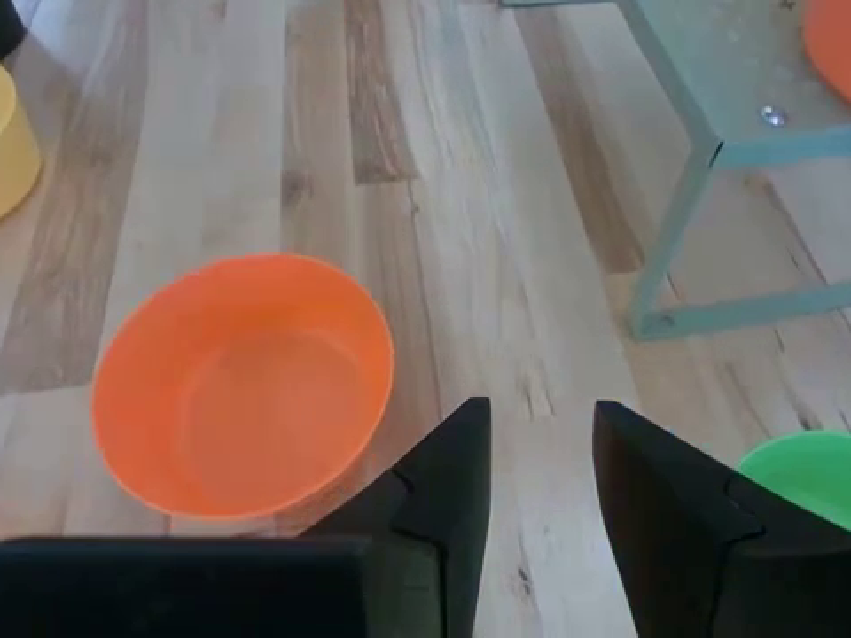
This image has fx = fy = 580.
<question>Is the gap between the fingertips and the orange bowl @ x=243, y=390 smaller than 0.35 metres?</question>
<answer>yes</answer>
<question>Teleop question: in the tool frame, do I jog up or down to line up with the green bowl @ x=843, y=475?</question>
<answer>To aim directly at the green bowl @ x=843, y=475, the end effector must shift, in its own frame, down.</answer>
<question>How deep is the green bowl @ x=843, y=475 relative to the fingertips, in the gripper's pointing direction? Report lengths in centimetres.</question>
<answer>9.7 centimetres in the pointing direction.</answer>
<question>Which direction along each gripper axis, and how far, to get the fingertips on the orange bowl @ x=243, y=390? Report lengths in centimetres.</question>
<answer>You'd move 12.7 centimetres left, 6.8 centimetres down and 14.5 centimetres forward.</answer>
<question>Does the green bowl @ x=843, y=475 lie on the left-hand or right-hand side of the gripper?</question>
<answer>Hmm, right.</answer>
